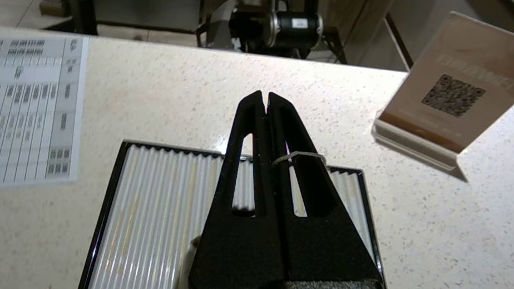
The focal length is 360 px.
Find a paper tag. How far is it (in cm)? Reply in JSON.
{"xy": [482, 64], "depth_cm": 33.8}
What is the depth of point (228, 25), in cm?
148.8
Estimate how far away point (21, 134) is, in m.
0.36
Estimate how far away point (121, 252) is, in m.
0.15
